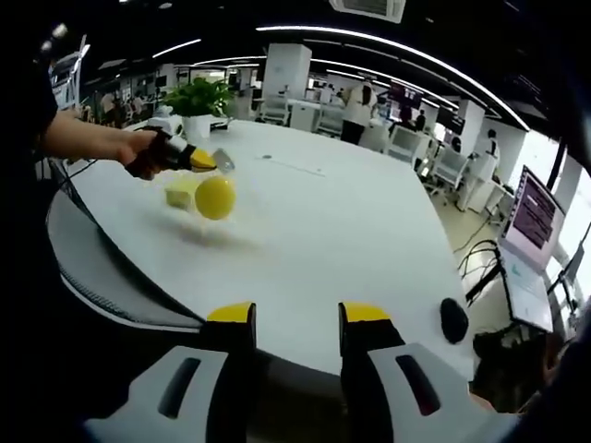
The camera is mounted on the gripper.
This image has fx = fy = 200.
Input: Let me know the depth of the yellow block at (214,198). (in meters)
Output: ~0.312 m.
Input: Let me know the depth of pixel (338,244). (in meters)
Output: ~0.403 m.
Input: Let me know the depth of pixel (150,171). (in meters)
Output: ~0.287 m.
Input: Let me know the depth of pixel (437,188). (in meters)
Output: ~2.569 m.
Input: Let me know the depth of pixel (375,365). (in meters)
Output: ~0.052 m.
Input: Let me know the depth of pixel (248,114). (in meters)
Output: ~4.609 m.
